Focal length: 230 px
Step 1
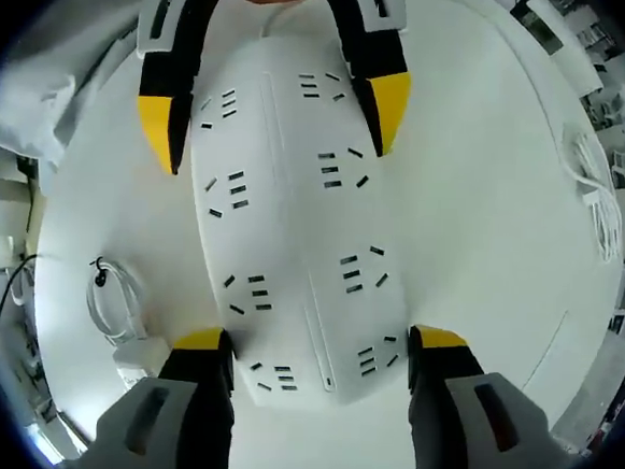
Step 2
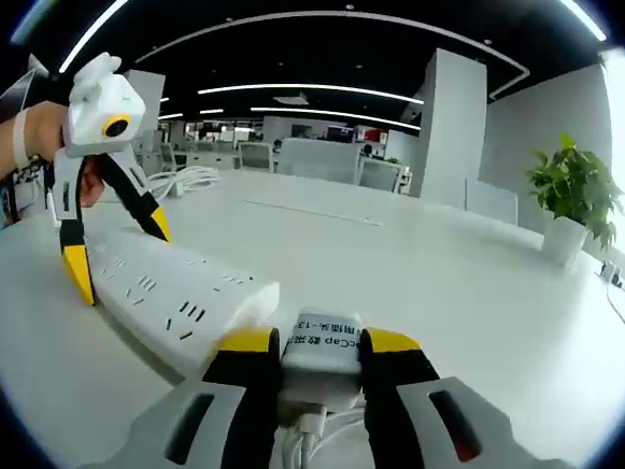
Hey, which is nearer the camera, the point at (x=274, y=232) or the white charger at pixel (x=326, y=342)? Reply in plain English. That's the white charger at pixel (x=326, y=342).
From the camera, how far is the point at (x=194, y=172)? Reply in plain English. Looks like 50.6 centimetres.
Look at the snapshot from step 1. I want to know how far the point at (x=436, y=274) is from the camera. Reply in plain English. The depth is 12.3 centimetres.
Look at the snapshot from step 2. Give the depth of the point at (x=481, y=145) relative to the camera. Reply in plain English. Close to 191.0 centimetres.
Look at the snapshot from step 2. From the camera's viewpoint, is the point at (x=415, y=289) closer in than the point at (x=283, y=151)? Yes.
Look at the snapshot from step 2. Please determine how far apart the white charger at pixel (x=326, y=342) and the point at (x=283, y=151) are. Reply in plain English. They're about 130.8 centimetres apart.
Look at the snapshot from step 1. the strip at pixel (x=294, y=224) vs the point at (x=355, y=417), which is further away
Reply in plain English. It's the point at (x=355, y=417).
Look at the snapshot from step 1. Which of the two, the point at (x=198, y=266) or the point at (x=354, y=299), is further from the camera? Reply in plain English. Probably the point at (x=198, y=266).
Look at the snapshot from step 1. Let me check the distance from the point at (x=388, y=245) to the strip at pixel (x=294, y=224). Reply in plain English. Roughly 4.3 centimetres in a straight line.
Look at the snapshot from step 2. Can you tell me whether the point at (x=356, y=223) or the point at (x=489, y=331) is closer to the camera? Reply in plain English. It looks like the point at (x=489, y=331) is nearer.
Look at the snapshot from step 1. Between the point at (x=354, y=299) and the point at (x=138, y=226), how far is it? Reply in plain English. Just about 14.0 centimetres.
